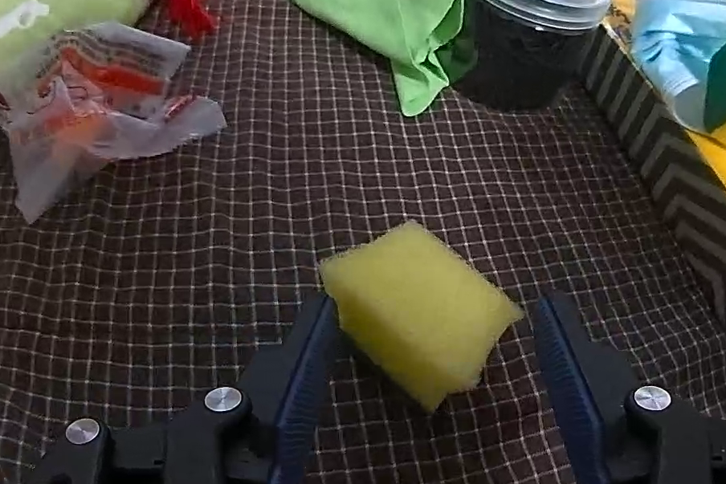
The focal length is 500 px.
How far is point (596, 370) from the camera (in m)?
0.085
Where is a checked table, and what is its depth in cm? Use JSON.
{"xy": [113, 272], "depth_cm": 12.9}
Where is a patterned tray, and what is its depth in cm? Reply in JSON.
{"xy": [691, 184], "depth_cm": 17.6}
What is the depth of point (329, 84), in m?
0.203
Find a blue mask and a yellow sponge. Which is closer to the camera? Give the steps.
Blue mask: pixel (684, 22), depth ≈ 24.1 cm
Yellow sponge: pixel (422, 321), depth ≈ 11.4 cm
Comparison: 11.4 < 24.1
Answer: yellow sponge
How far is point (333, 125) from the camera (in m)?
0.188
